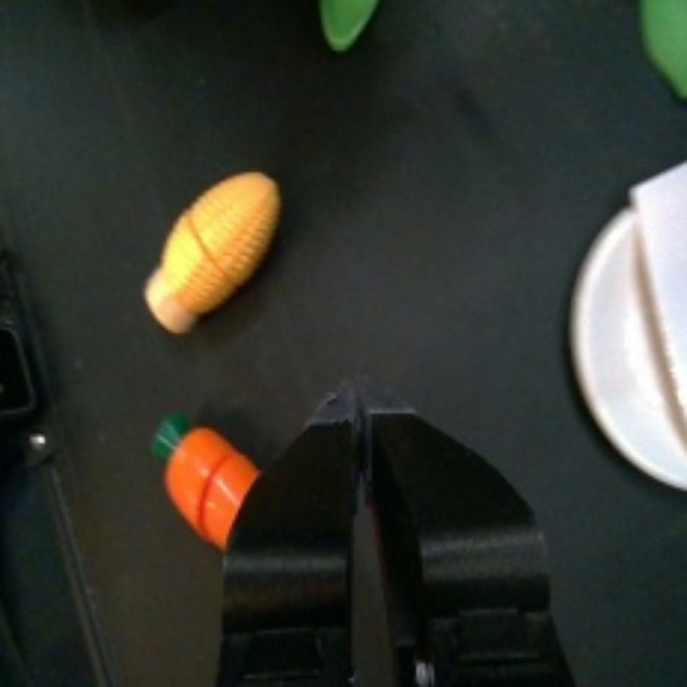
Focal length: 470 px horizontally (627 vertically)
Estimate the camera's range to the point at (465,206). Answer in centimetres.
23.9 cm
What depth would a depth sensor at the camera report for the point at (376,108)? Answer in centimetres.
25.5 cm
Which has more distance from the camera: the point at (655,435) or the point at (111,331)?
the point at (111,331)
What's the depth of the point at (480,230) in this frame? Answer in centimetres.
23.6 cm
